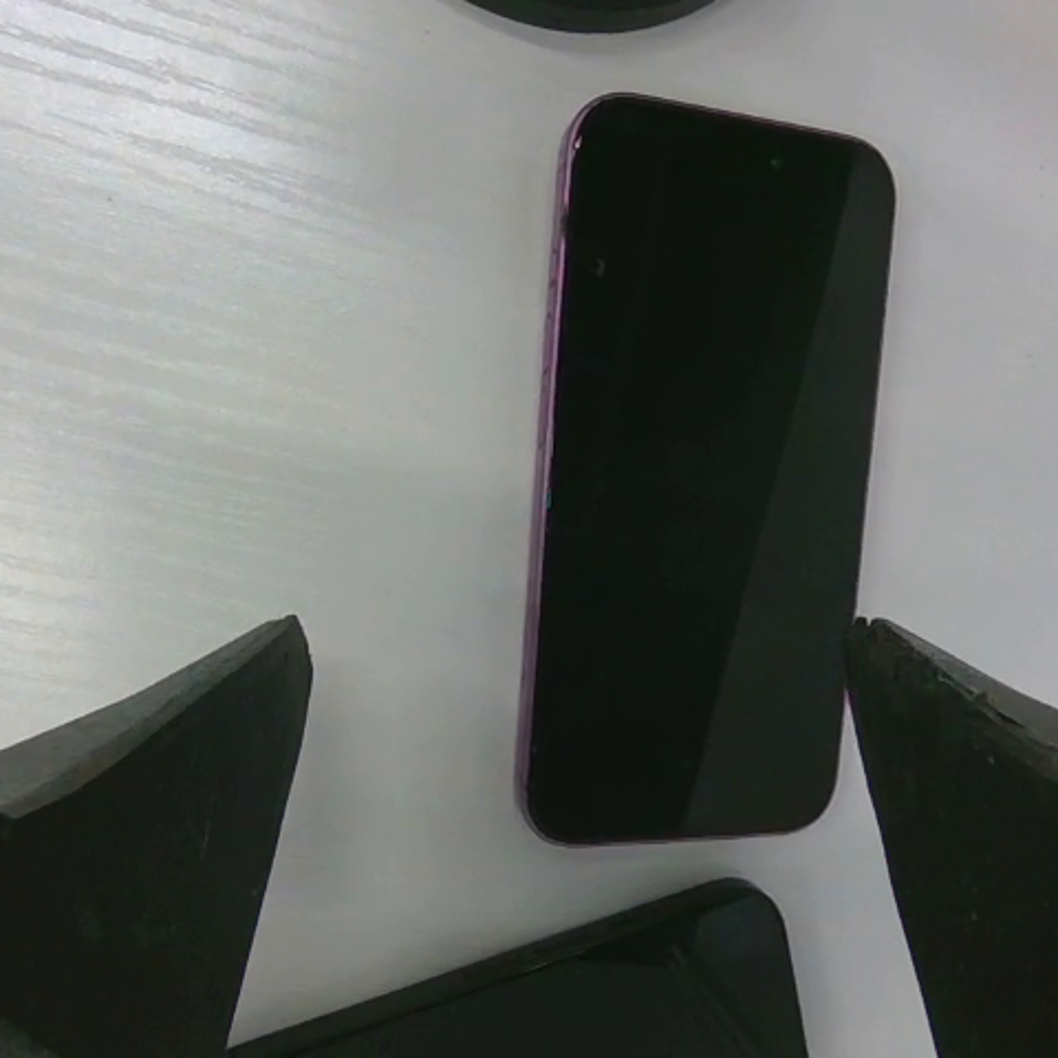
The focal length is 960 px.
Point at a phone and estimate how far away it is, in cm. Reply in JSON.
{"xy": [704, 463], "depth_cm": 19.1}
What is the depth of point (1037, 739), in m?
0.09
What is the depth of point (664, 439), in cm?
18.8
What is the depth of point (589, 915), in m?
0.20
